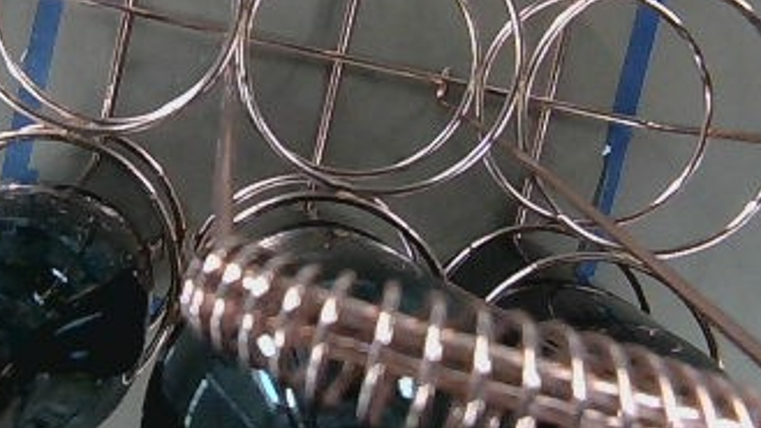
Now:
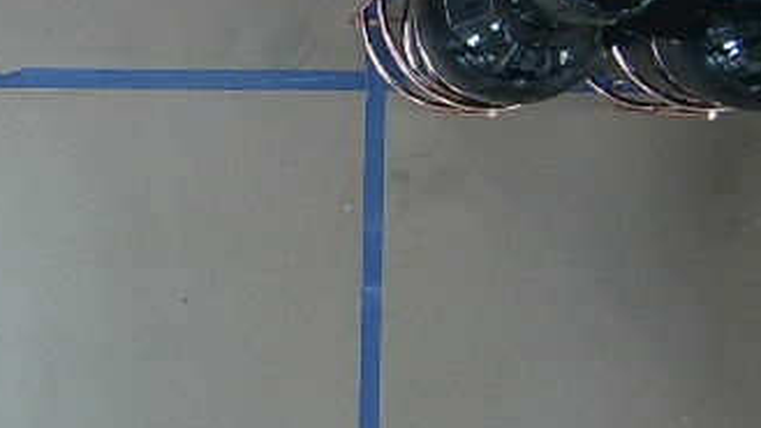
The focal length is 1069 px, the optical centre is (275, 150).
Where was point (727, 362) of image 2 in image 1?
out of view
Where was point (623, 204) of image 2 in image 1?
out of view
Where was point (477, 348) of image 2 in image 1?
out of view
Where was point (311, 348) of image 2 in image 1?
out of view
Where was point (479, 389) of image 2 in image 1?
out of view
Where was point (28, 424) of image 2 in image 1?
out of view
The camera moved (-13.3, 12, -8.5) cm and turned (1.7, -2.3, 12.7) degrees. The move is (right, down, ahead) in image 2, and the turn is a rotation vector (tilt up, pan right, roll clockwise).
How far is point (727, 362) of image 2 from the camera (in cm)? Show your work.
Same point in image 1: out of view, so can't triangulate
Depth ≈ 53.7 cm
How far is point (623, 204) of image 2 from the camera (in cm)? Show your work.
Same point in image 1: out of view, so can't triangulate
Depth ≈ 53.3 cm
